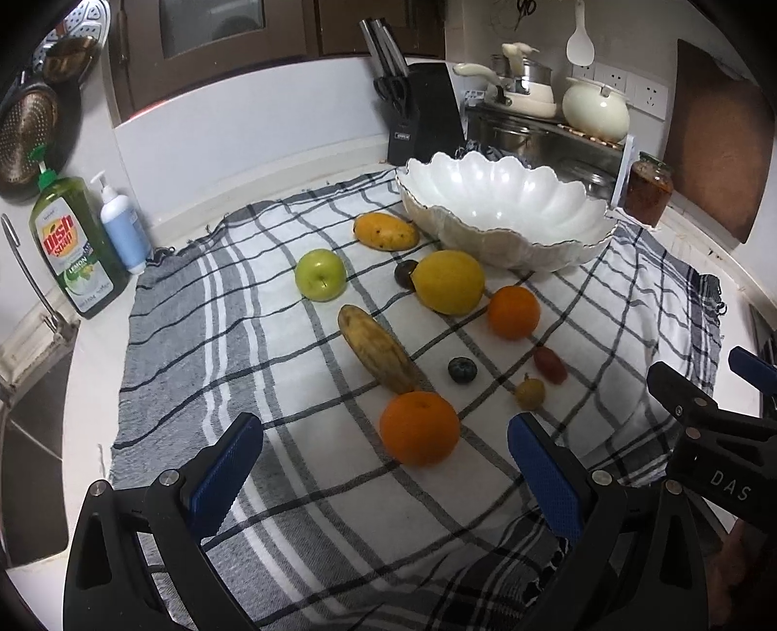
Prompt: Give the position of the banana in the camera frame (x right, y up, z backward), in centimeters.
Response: -0.6, -1.4, -21.1

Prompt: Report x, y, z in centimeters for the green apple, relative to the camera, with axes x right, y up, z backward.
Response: -5.8, 4.9, -25.8

